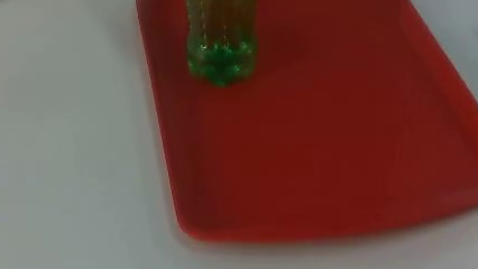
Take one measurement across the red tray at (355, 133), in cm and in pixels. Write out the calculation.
Physical span ≈ 25.7 cm
Edges: (159, 118), (450, 63)
Apparent span = √((450 - 159)² + (118 - 63)²) = 296 px
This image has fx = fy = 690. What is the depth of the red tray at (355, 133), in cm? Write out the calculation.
Depth = focal length · physical span / apparent span = 690 · 25.7 / 296 = 59.9 cm
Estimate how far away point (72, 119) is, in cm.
60.6
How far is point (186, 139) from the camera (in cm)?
57.4
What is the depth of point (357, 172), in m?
0.537
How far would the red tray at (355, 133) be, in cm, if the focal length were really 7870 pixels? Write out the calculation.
Depth = focal length · physical span / apparent span = 7870 · 25.7 / 296 = 683.3 cm
